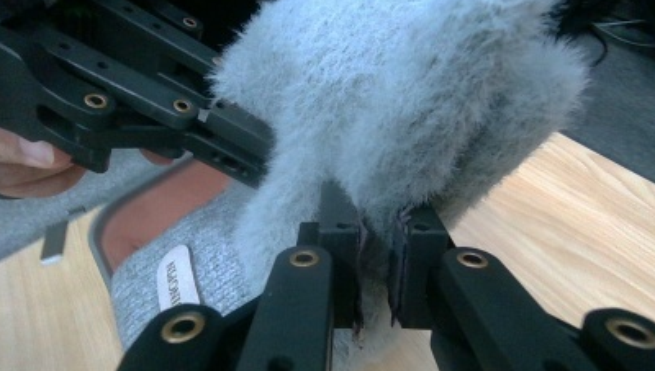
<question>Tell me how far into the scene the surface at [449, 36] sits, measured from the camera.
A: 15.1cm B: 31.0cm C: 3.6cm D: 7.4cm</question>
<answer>D</answer>
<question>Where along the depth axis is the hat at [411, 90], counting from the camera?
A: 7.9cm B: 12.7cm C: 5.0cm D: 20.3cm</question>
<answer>A</answer>
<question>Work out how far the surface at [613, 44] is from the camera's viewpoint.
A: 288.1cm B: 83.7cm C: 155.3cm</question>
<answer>C</answer>
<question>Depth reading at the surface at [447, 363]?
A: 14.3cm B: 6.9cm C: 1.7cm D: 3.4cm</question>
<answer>B</answer>
